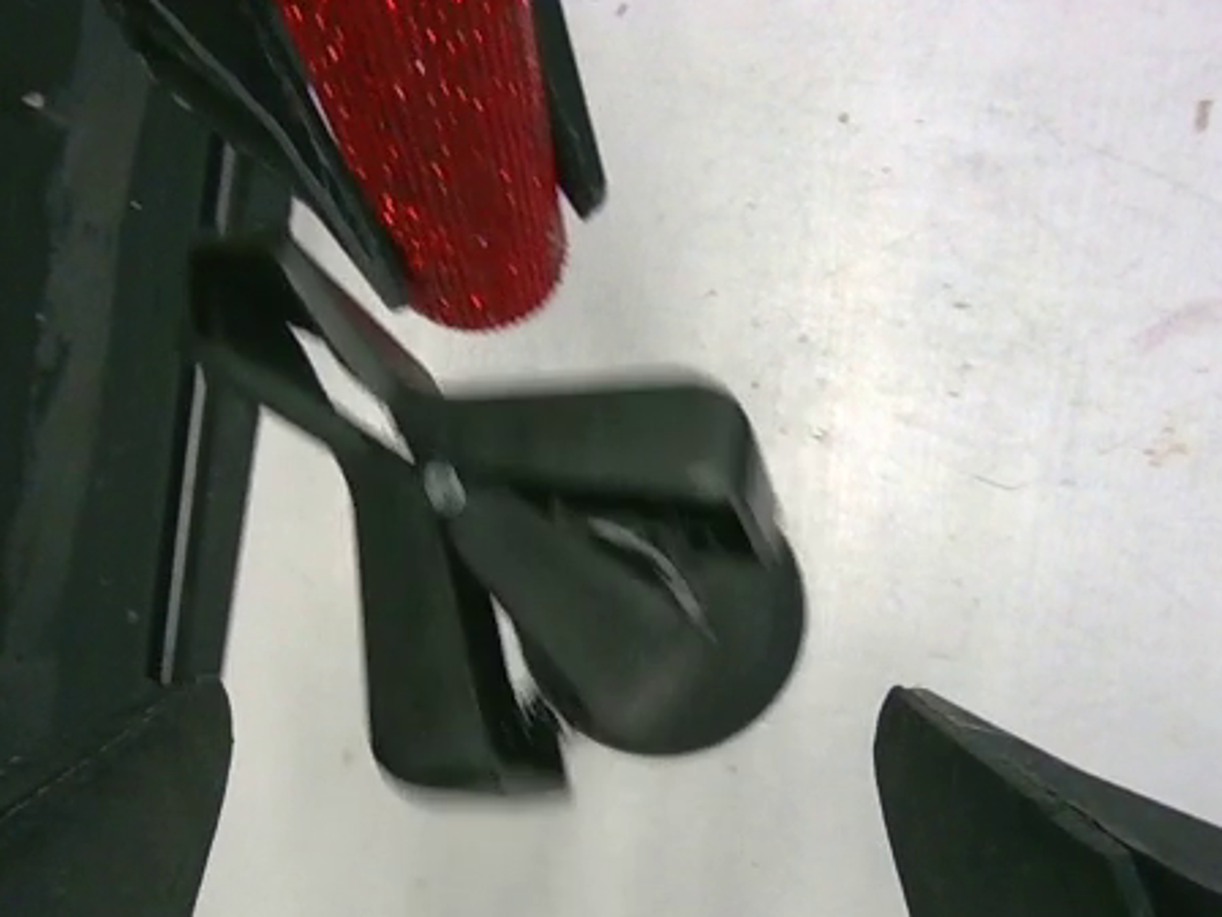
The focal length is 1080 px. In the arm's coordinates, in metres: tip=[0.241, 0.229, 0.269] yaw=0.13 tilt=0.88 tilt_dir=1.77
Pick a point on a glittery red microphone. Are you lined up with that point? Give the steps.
Glittery red microphone: pixel (409, 20)
Going straight down, the gripper lands at: (625, 630)
Gap right in the picture ≈ -0.021 m
Gap up in the picture ≈ 0.100 m
Picture right, in the arm's axes = (cos(yaw), sin(yaw)) = (cos(0.13), sin(0.13)) = (0.992, 0.130)
Picture up, in the arm's axes = (-sin(yaw), cos(yaw)) = (-0.130, 0.992)
Move = gap right * picture right + gap up * picture up = -0.021 * (0.992, 0.130) + 0.100 * (-0.130, 0.992) = (-0.034, 0.096) m
Target = tip + move = (0.241, 0.229) + (-0.034, 0.096) = (0.207, 0.325) m
Length of the move = sqrt((-0.034)^2 + 0.096^2) = 0.102 m
Lined up (within 0.02 m)? 0.102 >= 0.02, so no
